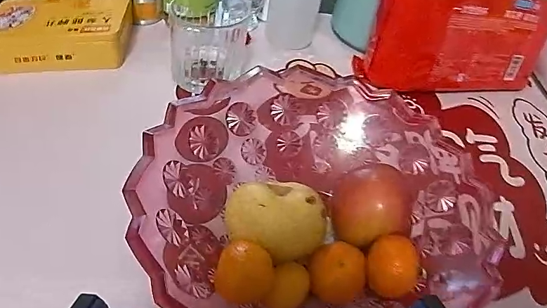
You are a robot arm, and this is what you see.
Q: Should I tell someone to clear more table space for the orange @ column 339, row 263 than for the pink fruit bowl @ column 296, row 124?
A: no
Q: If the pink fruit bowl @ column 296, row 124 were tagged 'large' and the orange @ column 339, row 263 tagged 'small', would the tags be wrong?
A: no
